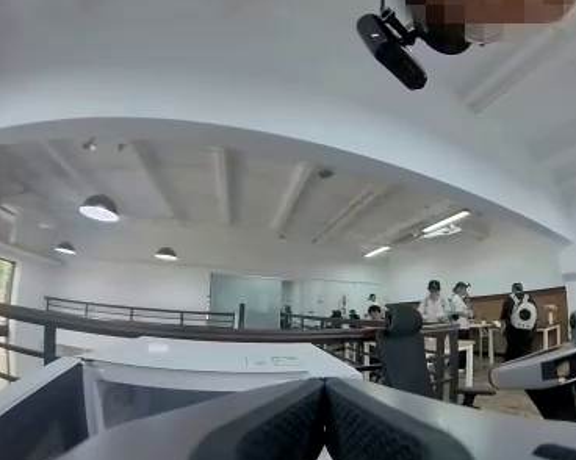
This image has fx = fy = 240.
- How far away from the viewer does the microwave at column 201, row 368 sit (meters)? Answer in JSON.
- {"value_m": 0.301}
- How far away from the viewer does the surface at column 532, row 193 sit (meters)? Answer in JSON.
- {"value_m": 2.225}
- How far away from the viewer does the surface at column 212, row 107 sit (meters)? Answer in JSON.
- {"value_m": 1.435}
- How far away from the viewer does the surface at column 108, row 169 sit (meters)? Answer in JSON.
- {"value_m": 4.026}
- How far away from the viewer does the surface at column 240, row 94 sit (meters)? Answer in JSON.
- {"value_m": 1.521}
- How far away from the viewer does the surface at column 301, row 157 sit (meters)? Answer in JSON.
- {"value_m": 1.630}
